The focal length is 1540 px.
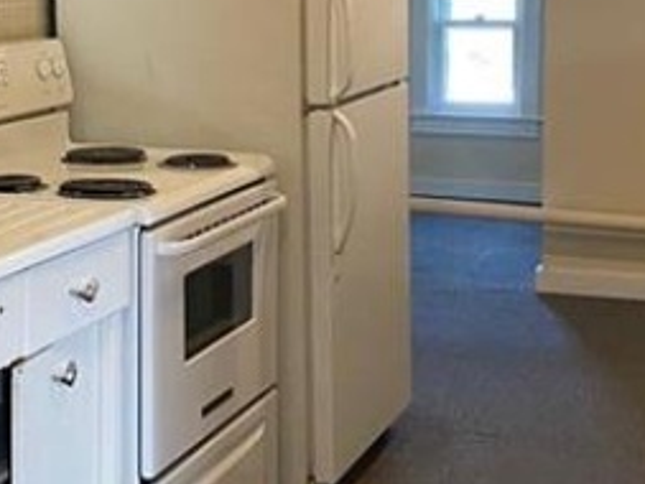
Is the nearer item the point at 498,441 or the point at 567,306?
the point at 498,441

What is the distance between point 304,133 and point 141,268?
30.3 inches

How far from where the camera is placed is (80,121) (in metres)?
3.85

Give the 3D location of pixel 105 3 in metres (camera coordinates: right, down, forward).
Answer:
(-0.53, -0.59, 3.73)

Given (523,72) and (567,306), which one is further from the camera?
(523,72)

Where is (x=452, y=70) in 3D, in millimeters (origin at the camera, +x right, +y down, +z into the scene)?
(662, -879, 7875)

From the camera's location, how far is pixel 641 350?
529 cm

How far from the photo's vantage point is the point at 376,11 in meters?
3.92

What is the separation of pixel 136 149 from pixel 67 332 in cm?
104

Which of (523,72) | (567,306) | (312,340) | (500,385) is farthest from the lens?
(523,72)

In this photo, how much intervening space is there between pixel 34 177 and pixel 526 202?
461cm

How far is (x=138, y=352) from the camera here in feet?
10.0

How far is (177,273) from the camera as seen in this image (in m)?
3.14

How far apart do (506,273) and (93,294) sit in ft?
12.3

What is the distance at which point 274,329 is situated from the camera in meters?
3.69

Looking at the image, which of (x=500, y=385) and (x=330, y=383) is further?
(x=500, y=385)

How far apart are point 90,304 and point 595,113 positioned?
3.42m

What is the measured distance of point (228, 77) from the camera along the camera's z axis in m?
3.66

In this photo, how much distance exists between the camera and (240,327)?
3495 millimetres

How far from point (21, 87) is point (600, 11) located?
2.90m

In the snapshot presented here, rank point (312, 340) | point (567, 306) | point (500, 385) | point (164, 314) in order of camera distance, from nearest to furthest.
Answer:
point (164, 314)
point (312, 340)
point (500, 385)
point (567, 306)

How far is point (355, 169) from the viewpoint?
12.4ft

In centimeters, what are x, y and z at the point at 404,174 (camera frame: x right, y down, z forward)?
(22, -19, 422)
